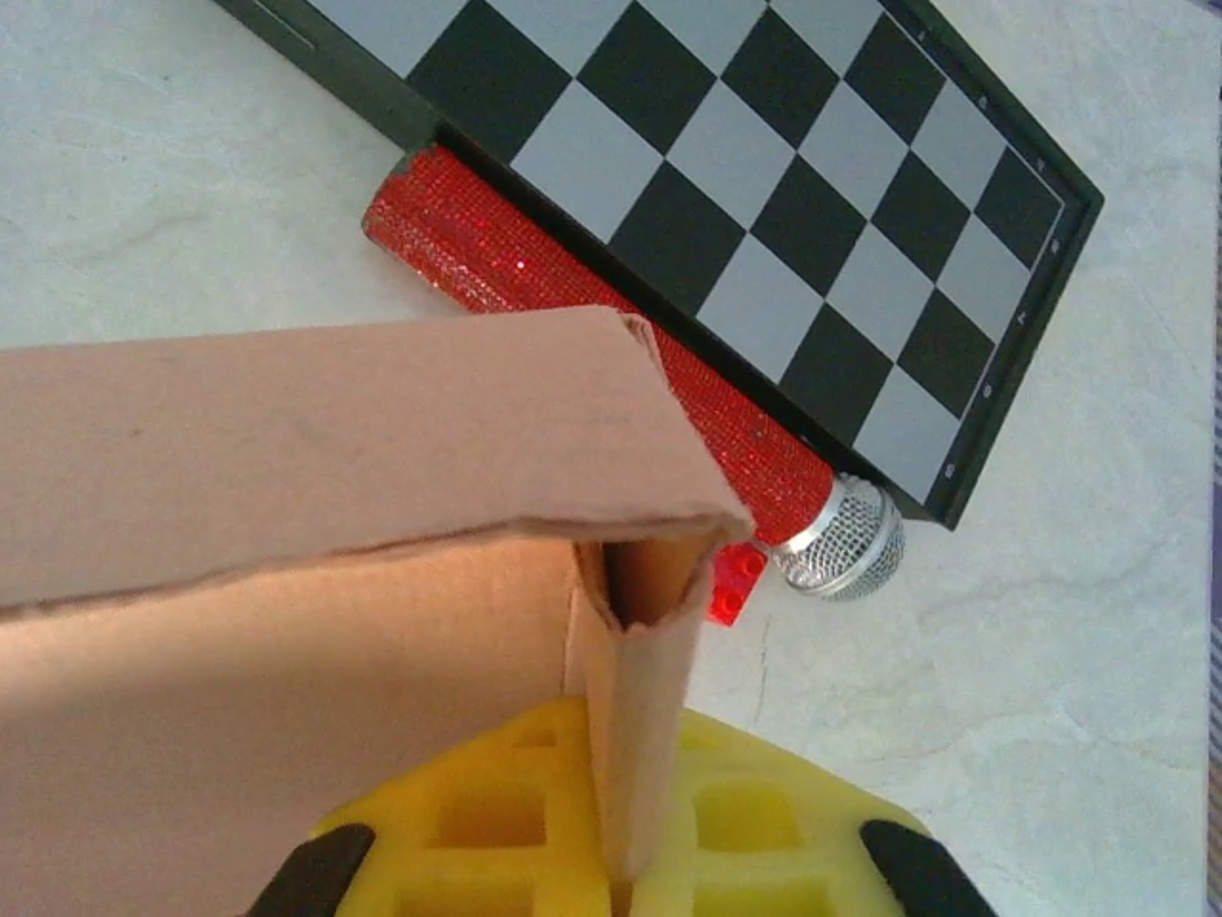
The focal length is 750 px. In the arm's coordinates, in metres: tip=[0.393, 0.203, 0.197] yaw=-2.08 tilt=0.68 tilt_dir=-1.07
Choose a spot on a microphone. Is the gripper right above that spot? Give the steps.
Microphone: at (841, 535)
Where the gripper would land: (558, 709)
Error right in the image ≈ 0.147 m
Error up in the image ≈ 0.025 m
Image right, in the arm's axes = (cos(yaw), sin(yaw)) = (cos(-2.08), sin(-2.08)) = (-0.487, -0.873)
Image up, in the arm's axes = (-sin(yaw), cos(yaw)) = (0.873, -0.487)
Move = error right × image right + error up × image up = 0.147 × (-0.487, -0.873) + 0.025 × (0.873, -0.487) = (-0.050, -0.141) m
Target = tip + move = (0.393, 0.203) + (-0.050, -0.141) = (0.343, 0.062) m
Length of the move = √((-0.050)² + (-0.141)²) = 0.150 m
Lined up (within 0.02 m)? 0.150 ≥ 0.02, so no
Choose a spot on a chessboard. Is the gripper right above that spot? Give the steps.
Chessboard: at (764, 211)
Where the gripper would land: (558, 709)
Error right in the image ≈ 0.118 m
Error up in the image ≈ 0.143 m
Image right, in the arm's axes = (cos(yaw), sin(yaw)) = (cos(-2.08), sin(-2.08)) = (-0.487, -0.873)
Image up, in the arm's axes = (-sin(yaw), cos(yaw)) = (0.873, -0.487)
Move = error right × image right + error up × image up = 0.118 × (-0.487, -0.873) + 0.143 × (0.873, -0.487) = (0.067, -0.173) m
Target = tip + move = (0.393, 0.203) + (0.067, -0.173) = (0.460, 0.030) m
Length of the move = √(0.067² + (-0.173)²) = 0.186 m
Lined up (within 0.02 m)? 0.186 ≥ 0.02, so no
